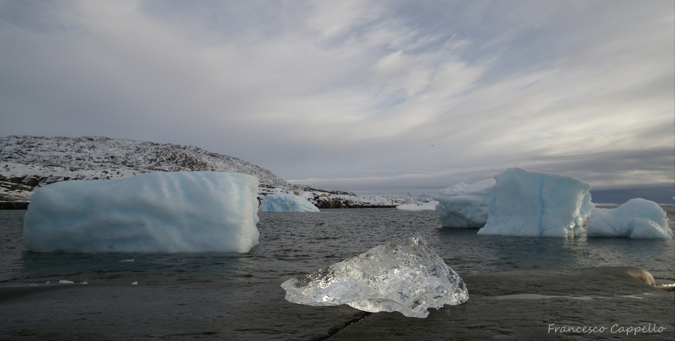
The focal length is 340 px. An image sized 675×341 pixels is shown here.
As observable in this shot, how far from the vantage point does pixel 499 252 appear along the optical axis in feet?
31.9

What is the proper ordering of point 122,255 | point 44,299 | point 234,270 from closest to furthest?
point 44,299 → point 234,270 → point 122,255

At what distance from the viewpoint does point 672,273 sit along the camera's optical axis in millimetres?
6977

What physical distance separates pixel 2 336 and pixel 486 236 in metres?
15.1

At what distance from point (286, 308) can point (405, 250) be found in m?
1.51

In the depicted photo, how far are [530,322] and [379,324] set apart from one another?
4.19ft

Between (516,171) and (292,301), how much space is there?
47.5 ft

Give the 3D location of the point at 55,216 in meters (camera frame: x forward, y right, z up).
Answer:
(9.04, -7.45, -1.22)

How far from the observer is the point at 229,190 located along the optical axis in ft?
31.7

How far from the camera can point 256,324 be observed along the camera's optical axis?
2.83 metres

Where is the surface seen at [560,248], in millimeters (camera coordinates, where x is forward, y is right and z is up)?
(10977, 7125, -2489)

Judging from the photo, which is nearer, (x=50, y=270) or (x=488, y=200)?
(x=50, y=270)

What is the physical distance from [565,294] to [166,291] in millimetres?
5025

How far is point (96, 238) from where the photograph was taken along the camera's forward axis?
892 cm

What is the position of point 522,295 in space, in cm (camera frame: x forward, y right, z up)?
(409, 221, -149)

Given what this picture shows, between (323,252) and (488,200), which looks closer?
(323,252)

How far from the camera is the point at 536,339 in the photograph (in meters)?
2.48

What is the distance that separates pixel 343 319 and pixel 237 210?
7.10 meters

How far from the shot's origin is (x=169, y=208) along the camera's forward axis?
899 centimetres

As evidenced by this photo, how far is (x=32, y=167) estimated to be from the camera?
201 feet

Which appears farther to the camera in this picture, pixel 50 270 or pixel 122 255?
pixel 122 255

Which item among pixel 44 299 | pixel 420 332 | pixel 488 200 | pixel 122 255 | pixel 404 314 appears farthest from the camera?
pixel 488 200

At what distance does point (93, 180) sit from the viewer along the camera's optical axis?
970 centimetres
